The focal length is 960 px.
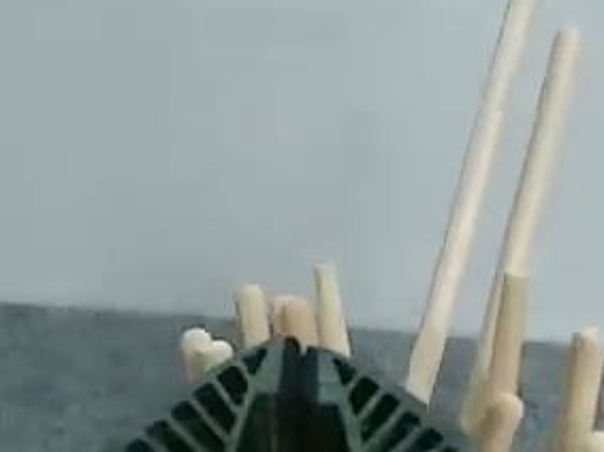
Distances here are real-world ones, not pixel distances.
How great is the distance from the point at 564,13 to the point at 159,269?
23.9 centimetres

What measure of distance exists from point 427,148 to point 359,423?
332 mm

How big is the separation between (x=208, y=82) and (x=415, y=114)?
96mm

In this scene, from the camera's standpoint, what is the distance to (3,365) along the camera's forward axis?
467 mm

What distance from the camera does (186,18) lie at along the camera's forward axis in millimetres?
425

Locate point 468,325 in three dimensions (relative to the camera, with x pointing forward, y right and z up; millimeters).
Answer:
(471, 82, -49)

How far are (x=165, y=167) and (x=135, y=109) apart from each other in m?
0.032

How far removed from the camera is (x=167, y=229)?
0.485m

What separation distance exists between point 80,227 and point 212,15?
138 mm

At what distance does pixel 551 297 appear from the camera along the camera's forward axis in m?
0.457

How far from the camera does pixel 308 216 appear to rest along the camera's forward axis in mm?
465

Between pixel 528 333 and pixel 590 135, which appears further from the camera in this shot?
pixel 528 333

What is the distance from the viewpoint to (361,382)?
0.119 m

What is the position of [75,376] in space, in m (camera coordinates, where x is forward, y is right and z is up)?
(0.458, -0.104, -0.069)

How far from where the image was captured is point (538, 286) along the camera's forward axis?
0.456 metres

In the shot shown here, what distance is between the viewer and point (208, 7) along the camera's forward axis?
1.380 ft

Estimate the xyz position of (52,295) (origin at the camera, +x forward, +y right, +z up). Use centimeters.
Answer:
(51.8, -13.0, -3.6)

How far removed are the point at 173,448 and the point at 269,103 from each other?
34.1 cm

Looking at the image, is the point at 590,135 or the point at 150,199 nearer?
the point at 590,135

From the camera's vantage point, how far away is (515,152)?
42.5 centimetres

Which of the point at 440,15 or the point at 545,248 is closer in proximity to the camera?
the point at 440,15
